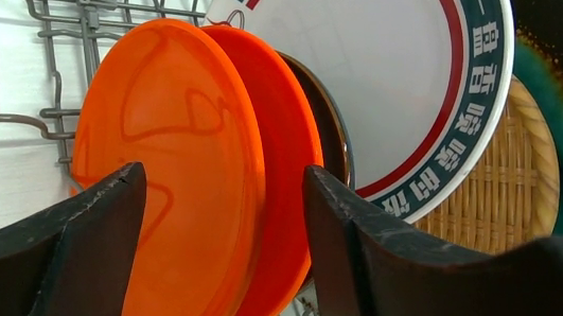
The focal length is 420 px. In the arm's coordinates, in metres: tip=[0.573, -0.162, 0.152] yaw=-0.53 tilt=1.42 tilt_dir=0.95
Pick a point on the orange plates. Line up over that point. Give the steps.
Orange plates: at (171, 187)
Where the gripper would land: (186, 198)
Gap right in the picture ~ -0.002 m
Gap up in the picture ~ 0.008 m
Picture right, in the arm's axes = (cos(yaw), sin(yaw)) = (cos(-0.53), sin(-0.53)) = (0.863, -0.506)
Picture up, in the arm's axes = (-sin(yaw), cos(yaw)) = (0.506, 0.863)
Move = gap right * picture right + gap up * picture up = -0.002 * (0.863, -0.506) + 0.008 * (0.506, 0.863) = (0.002, 0.008) m
New position = tip + move = (0.573, -0.162) + (0.002, 0.008) = (0.575, -0.154) m
Distance to move = sqrt(0.002**2 + 0.008**2) = 0.008 m
Lined up already (within 0.02 m)? 0.008 < 0.02, so yes
